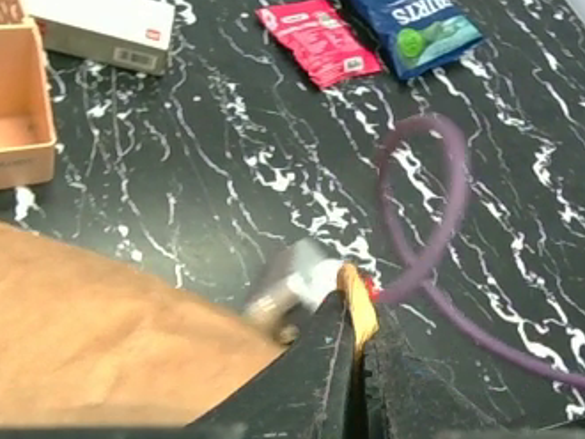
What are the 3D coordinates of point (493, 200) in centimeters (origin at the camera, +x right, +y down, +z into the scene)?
(19.0, -1.8, 63.9)

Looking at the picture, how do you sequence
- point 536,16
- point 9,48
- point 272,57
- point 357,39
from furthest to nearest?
1. point 536,16
2. point 357,39
3. point 272,57
4. point 9,48

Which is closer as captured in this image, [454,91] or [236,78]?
[236,78]

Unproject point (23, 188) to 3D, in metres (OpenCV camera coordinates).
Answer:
(-0.184, -0.021, 0.501)

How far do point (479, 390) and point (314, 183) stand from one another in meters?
0.213

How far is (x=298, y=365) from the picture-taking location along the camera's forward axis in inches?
3.98

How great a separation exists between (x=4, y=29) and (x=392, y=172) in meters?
0.325

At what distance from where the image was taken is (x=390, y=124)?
2.136 ft

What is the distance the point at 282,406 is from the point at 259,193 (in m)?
0.477

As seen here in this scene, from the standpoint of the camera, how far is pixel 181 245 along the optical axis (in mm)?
514

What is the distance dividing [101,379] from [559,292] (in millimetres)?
481

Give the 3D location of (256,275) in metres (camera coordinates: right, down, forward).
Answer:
(-0.025, 0.041, 0.517)

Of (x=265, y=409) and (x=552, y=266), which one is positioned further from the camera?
(x=552, y=266)

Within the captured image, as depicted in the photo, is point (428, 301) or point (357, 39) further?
point (357, 39)

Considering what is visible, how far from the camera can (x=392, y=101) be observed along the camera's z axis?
670mm

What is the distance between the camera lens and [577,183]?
2.269ft

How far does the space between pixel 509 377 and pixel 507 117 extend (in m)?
0.300

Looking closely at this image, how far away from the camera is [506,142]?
2.269 feet

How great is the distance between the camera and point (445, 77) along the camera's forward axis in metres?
0.717

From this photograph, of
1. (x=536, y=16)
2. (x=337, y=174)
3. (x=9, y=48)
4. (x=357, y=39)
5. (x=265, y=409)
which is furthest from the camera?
(x=536, y=16)

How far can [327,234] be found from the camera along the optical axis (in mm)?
559

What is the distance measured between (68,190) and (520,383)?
37.2 centimetres

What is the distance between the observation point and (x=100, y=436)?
35 mm
